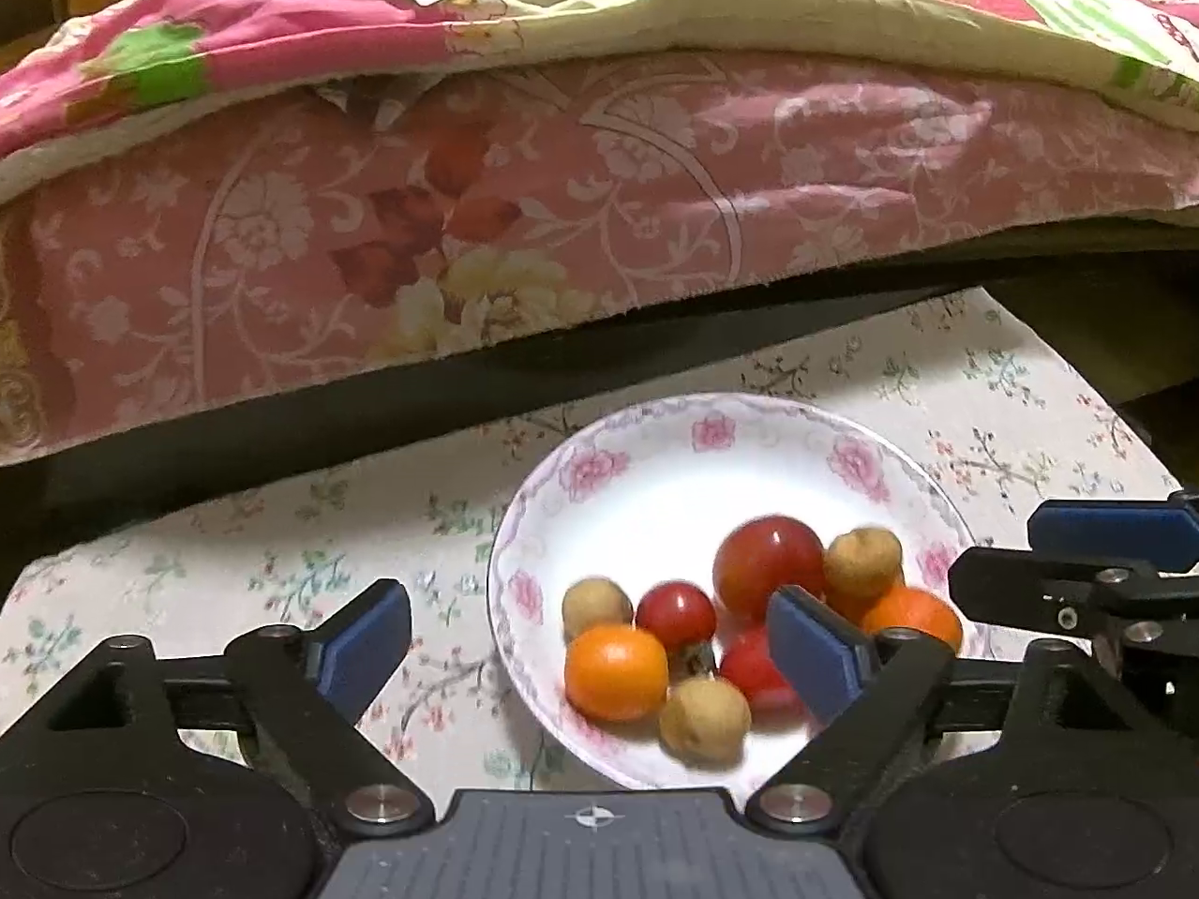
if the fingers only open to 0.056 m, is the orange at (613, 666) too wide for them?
no
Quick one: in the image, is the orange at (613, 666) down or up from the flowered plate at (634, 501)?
down
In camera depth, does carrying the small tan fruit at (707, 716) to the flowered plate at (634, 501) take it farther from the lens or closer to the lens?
farther
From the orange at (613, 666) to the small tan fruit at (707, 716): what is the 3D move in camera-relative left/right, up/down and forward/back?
right by 0.029 m, down by 0.015 m, back by 0.008 m
